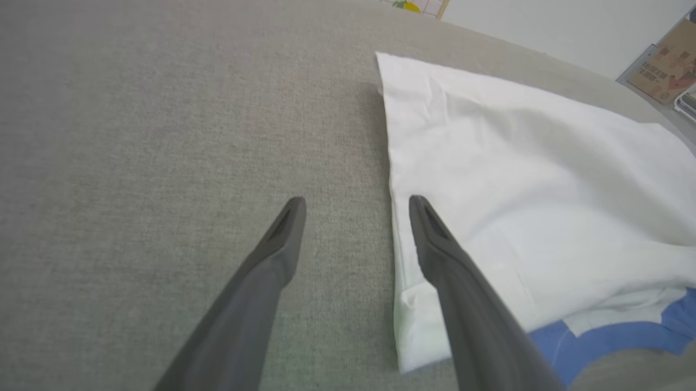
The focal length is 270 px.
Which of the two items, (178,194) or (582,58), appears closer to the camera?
(178,194)

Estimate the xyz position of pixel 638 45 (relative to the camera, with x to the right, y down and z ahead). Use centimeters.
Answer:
(137.4, -66.3, 116.7)

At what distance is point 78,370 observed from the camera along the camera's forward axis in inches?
3.87

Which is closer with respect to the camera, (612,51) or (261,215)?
(261,215)

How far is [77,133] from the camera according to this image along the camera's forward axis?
14.3 centimetres

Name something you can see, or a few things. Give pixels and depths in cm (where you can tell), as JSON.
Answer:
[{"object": "brown cardboard box", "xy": [666, 68]}, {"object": "garment", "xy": [544, 180], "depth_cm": 19.6}]

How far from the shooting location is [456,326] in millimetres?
65

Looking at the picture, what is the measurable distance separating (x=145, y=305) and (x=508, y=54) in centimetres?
49.4

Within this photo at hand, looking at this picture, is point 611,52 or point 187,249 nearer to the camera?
point 187,249

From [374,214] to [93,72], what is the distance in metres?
0.210

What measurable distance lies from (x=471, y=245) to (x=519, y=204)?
55mm

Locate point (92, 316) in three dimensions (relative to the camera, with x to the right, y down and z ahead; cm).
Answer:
(-10.9, 5.6, 10.7)

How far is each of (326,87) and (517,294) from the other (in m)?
0.196

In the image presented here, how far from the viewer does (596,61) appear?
4.019 ft

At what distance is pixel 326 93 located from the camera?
0.695 feet

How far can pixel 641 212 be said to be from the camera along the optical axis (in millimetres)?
204

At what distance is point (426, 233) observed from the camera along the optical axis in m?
0.086

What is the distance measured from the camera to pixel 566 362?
6.24 inches
